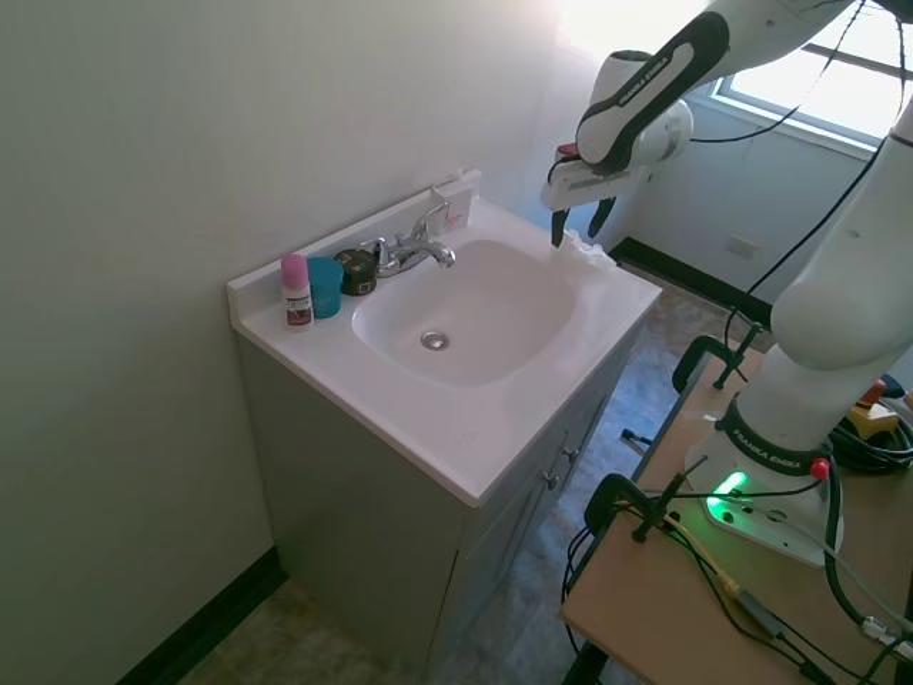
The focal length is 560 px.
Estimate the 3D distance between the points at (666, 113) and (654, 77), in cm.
11.7
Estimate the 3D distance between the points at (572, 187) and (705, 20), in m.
0.353
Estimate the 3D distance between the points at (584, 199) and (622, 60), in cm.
23.5
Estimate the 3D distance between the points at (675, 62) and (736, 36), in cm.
6.8
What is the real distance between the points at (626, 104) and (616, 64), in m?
0.136
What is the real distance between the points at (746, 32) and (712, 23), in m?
0.038
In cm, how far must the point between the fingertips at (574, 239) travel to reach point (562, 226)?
7.2
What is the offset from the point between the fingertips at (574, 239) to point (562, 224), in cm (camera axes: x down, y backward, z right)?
-1.4, 6.5, -3.5
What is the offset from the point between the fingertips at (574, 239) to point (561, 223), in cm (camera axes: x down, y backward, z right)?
-1.6, 7.0, -3.8
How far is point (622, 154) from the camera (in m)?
0.773
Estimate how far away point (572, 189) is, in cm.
95.9
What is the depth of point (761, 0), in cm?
59.8
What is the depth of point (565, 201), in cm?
97.2
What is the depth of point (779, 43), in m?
0.620
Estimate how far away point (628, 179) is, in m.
1.012
